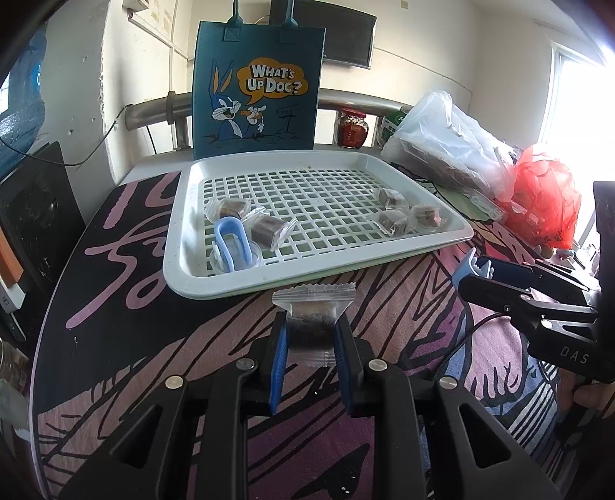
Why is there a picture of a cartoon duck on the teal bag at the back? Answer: The cartoon on the teal bag is a grey rabbit, not a duck.
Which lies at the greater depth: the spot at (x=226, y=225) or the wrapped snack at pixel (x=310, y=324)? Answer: The spot at (x=226, y=225).
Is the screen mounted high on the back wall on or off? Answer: Off
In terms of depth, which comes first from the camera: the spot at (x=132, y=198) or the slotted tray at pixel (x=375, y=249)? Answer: The slotted tray at pixel (x=375, y=249).
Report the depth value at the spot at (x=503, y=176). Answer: About 0.322 m.
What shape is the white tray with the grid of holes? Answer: Rectangular with rounded corners
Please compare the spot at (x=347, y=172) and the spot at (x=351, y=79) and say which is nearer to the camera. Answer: The spot at (x=347, y=172).
